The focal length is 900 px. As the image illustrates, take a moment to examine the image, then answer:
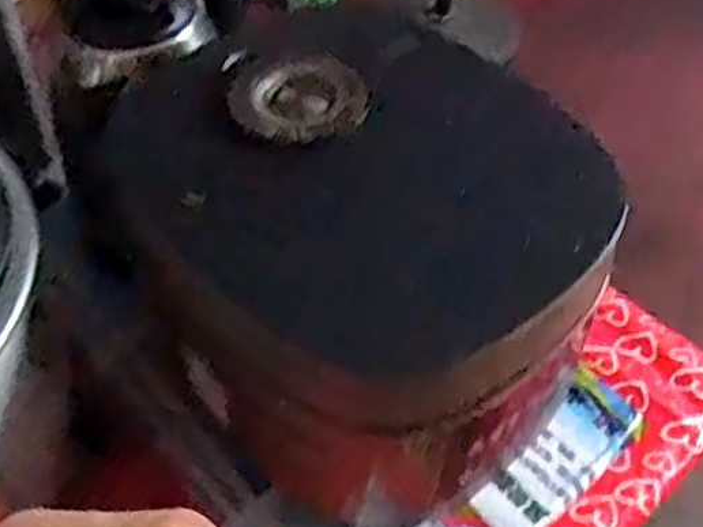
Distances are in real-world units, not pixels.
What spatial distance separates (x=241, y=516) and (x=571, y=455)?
25.0 centimetres

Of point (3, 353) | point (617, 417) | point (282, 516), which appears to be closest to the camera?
point (3, 353)

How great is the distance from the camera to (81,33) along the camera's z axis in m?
0.62

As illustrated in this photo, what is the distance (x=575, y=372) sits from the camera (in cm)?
71.7

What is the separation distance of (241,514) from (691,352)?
39.4 centimetres

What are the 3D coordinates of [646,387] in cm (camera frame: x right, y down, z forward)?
(24.2, 10.2, 72.6)

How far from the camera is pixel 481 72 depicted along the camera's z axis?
91.31 inches

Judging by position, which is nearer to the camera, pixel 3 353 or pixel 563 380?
pixel 3 353

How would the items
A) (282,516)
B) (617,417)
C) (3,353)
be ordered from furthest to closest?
(617,417) → (282,516) → (3,353)

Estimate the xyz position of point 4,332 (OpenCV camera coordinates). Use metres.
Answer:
(-0.190, 0.038, 0.513)

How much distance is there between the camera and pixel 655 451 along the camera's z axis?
0.69m

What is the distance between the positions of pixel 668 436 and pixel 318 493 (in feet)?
0.93

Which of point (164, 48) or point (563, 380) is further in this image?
point (563, 380)

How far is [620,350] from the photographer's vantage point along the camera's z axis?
756 millimetres

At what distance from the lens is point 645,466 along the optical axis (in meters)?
0.69

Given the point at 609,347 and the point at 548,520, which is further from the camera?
the point at 609,347

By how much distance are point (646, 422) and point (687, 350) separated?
0.09 meters

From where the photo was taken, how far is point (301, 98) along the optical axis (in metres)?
0.55

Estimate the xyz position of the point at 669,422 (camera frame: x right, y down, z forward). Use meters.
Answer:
(0.255, 0.128, 0.707)

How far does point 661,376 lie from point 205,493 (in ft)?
1.25

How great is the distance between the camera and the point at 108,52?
63.0 centimetres

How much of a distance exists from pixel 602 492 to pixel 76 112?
0.48 metres

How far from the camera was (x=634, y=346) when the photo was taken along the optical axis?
75.9 centimetres
